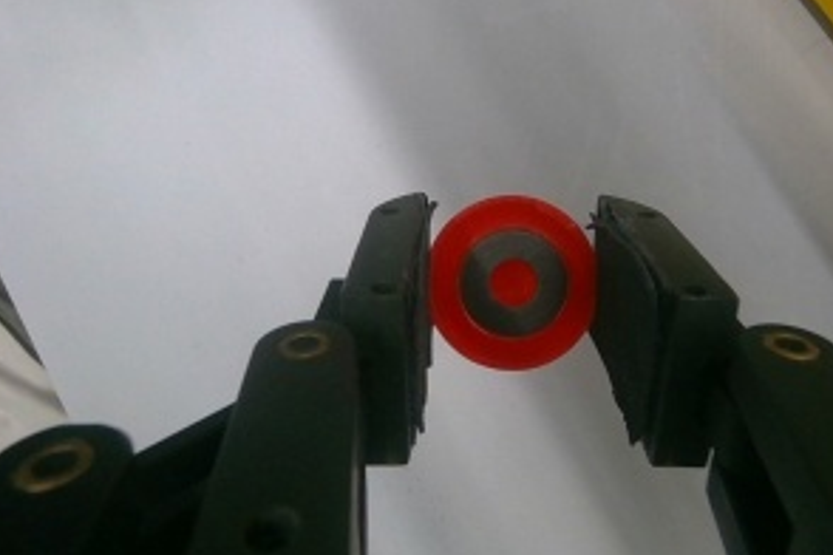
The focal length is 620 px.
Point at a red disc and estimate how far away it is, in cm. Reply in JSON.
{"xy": [502, 213], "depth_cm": 9.9}
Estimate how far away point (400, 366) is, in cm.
7.7
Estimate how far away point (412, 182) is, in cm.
20.8
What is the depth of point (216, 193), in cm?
20.8
